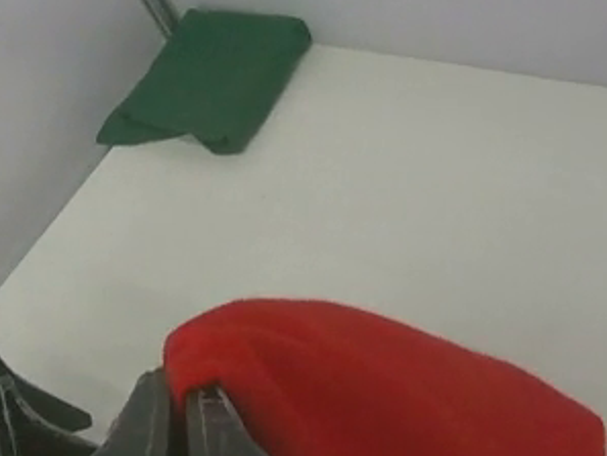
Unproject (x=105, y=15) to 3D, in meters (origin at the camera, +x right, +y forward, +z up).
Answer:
(-0.265, 1.033, 0.285)

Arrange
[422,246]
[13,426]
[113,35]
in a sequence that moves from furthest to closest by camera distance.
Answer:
[113,35] → [422,246] → [13,426]

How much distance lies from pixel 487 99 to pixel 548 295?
0.212 m

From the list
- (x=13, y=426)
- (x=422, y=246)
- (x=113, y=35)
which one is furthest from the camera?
(x=113, y=35)

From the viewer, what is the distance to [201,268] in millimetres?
781

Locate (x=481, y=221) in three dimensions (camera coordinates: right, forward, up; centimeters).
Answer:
(14.8, 70.9, 0.6)

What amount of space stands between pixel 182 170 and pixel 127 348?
0.686 ft

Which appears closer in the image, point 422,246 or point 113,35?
point 422,246

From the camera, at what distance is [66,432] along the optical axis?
0.571 meters

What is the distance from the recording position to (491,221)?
0.706m

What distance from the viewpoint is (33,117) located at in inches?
39.44

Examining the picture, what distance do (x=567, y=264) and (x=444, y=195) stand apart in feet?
0.401

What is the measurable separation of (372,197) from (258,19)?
0.290 meters

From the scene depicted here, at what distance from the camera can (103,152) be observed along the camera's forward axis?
971mm

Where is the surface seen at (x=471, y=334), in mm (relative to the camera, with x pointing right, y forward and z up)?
(129, 658, -83)

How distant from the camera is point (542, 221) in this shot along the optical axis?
0.691 metres

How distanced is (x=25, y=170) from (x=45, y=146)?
44 millimetres

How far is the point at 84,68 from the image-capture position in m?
1.036

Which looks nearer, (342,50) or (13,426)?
(13,426)

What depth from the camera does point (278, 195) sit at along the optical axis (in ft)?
2.615

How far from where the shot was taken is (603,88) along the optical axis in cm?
73.9

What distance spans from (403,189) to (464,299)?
12.7cm
